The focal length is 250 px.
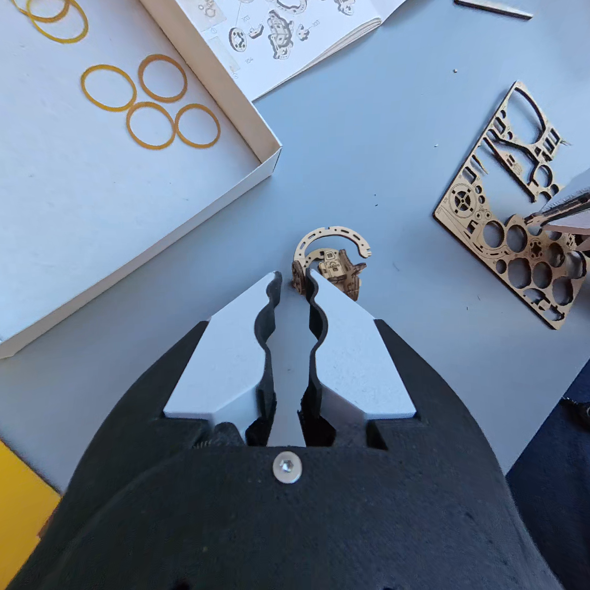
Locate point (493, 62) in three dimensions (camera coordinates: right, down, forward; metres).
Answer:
(0.188, -0.220, 0.234)

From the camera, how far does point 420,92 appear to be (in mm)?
211

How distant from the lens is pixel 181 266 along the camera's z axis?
15.8 centimetres

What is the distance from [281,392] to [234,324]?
0.324ft

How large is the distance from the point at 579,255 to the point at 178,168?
384 mm

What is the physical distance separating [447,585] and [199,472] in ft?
0.15

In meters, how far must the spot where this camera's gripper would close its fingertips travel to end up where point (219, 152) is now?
0.10

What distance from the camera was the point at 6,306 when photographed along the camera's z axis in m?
0.13

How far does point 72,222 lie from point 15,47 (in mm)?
99

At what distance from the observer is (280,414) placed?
0.565 ft

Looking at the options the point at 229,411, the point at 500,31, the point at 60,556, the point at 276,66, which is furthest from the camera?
the point at 500,31

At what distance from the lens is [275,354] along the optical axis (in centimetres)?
17.3

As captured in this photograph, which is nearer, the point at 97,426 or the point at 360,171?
the point at 97,426

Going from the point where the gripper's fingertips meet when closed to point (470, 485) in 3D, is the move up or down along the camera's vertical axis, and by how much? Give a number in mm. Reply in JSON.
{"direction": "down", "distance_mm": 53}

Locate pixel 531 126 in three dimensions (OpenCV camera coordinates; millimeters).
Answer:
(235, -167, 246)

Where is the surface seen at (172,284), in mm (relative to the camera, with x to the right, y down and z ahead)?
(-77, -7, 156)

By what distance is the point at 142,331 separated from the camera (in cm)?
15.1

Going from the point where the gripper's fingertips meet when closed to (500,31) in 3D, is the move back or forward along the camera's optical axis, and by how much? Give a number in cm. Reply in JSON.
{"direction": "forward", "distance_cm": 8.4}

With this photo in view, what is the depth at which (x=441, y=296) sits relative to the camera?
0.21m

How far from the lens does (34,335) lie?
0.420ft

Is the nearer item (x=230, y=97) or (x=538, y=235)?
(x=230, y=97)

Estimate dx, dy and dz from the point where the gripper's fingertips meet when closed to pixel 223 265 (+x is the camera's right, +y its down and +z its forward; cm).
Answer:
(-4.7, -0.5, 1.2)

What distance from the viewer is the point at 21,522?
112 mm

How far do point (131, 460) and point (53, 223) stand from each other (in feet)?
0.50

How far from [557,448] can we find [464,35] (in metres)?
0.40

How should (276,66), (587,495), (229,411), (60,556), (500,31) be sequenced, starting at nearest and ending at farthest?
(60,556)
(229,411)
(276,66)
(587,495)
(500,31)

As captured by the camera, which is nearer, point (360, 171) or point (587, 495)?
point (360, 171)
